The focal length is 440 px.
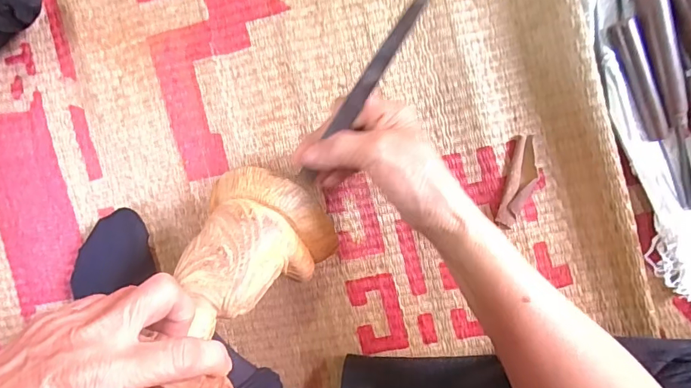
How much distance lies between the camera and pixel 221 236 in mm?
320

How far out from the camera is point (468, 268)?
0.298m

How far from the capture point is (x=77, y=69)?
41.1 centimetres

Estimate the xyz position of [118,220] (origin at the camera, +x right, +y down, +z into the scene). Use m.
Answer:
(-0.215, 0.025, 0.417)

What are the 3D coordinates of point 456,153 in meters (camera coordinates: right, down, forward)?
(0.098, -0.037, 0.397)

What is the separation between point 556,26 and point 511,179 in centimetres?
12.9

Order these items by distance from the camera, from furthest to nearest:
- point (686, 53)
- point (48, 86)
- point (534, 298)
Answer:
point (48, 86) > point (686, 53) > point (534, 298)

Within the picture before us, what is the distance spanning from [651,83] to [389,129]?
9.19 inches

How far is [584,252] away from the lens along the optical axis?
39.3 cm

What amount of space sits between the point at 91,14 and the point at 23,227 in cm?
21.8

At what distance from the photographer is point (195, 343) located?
0.234 m

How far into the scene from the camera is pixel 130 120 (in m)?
0.416

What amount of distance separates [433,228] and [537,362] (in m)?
0.101

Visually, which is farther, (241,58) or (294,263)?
(241,58)

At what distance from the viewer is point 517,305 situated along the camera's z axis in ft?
0.932

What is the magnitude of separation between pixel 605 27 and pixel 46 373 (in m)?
0.446

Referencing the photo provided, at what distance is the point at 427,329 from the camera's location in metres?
0.412

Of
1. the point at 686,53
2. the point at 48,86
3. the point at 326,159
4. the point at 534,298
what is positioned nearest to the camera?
the point at 534,298

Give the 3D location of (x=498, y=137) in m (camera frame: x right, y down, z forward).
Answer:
(0.134, -0.049, 0.389)

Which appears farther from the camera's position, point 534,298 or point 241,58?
point 241,58

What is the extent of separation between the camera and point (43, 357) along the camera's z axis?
211 mm

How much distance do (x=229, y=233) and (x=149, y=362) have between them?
116 millimetres

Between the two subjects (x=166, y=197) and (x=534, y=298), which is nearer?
(x=534, y=298)
